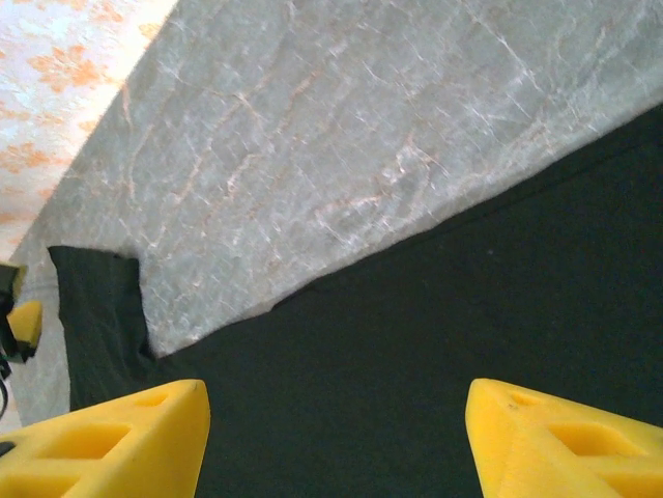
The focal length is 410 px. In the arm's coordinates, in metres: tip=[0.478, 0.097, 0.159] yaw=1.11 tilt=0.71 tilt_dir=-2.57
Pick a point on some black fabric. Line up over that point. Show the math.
Black fabric: pixel (337, 389)
Where the gripper would land: (498, 292)
Error right in the picture ≈ -0.098 m
Error up in the picture ≈ -0.078 m
Picture right, in the arm's axes = (cos(yaw), sin(yaw)) = (cos(1.11), sin(1.11)) = (0.445, 0.896)
Picture up, in the arm's axes = (-sin(yaw), cos(yaw)) = (-0.896, 0.445)
Move = error right × picture right + error up × picture up = -0.098 × (0.445, 0.896) + (-0.078) × (-0.896, 0.445) = (0.026, -0.123) m
New position = tip + move = (0.478, 0.097) + (0.026, -0.123) = (0.504, -0.026) m
Length of the move = √(0.026² + (-0.123)²) = 0.126 m
Already lined up (within 0.02 m)? 0.126 ≥ 0.02, so no
